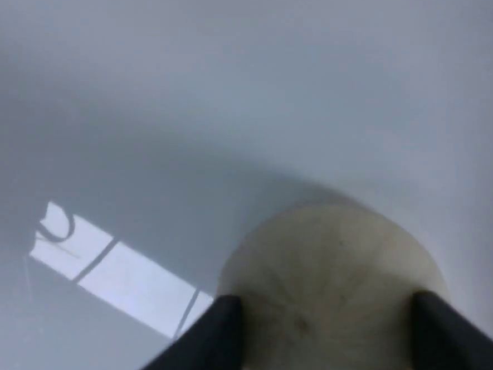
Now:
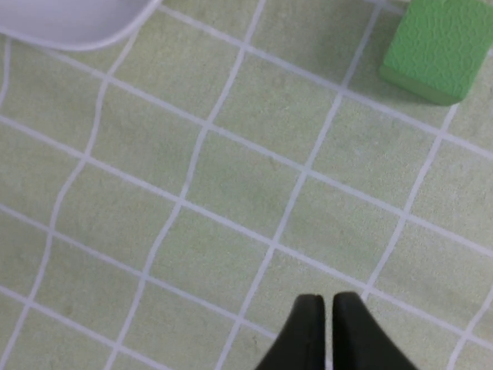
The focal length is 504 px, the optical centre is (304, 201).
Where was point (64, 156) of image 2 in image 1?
out of view
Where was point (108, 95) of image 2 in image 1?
out of view
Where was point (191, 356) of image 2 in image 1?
out of view
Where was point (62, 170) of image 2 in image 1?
out of view
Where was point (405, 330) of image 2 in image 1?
out of view
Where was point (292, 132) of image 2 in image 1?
out of view
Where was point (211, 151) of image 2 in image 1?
out of view
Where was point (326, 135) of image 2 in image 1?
out of view
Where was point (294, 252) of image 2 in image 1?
out of view
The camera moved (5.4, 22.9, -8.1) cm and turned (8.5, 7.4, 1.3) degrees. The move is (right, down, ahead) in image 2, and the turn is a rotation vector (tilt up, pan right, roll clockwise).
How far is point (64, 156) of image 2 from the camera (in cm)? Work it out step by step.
Same point in image 1: out of view, so can't triangulate
Estimated depth ≈ 24.5 cm
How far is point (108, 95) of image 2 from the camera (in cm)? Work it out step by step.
Same point in image 1: out of view, so can't triangulate
Estimated depth ≈ 24.0 cm
